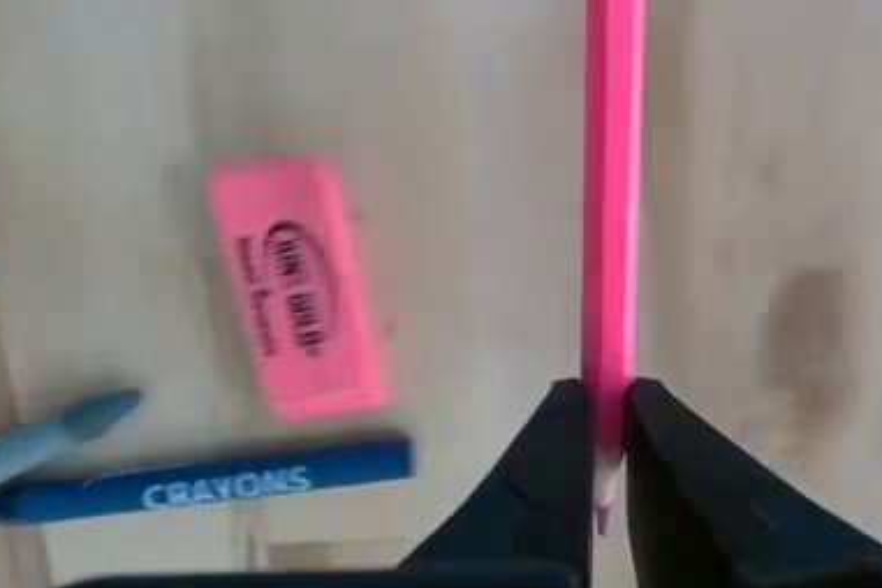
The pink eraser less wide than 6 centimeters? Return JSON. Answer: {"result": true}
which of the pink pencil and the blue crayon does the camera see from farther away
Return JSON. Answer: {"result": "blue crayon"}
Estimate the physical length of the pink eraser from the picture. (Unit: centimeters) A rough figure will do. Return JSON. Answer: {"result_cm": 5}
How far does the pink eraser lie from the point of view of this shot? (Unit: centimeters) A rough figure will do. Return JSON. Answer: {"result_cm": 14}
